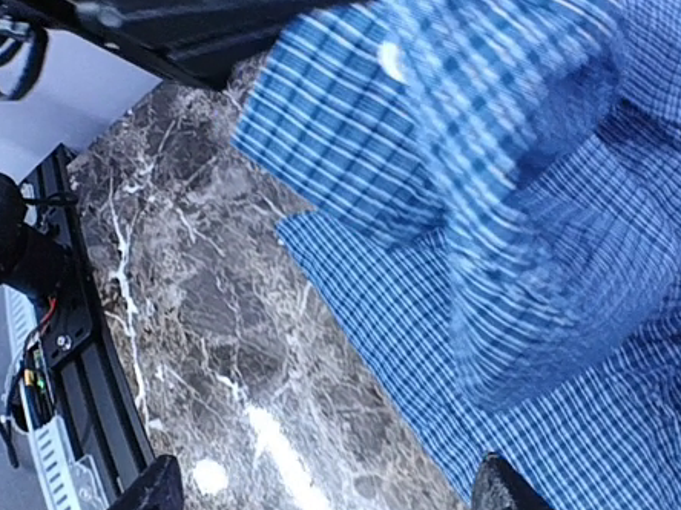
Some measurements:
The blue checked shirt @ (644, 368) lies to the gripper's right.
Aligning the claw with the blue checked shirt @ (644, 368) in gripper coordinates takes 16 centimeters to the right and 8 centimeters down.
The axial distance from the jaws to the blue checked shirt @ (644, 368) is 11 centimeters.
